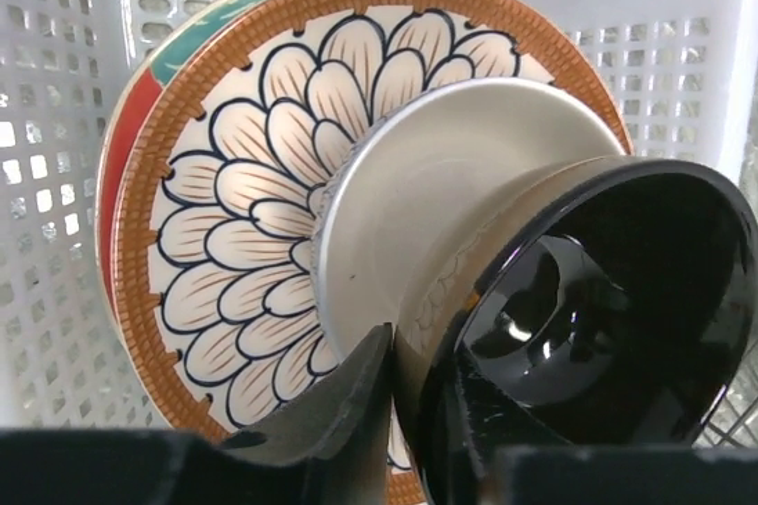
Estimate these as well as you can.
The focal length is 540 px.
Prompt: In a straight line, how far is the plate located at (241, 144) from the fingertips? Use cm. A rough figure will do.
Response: 10

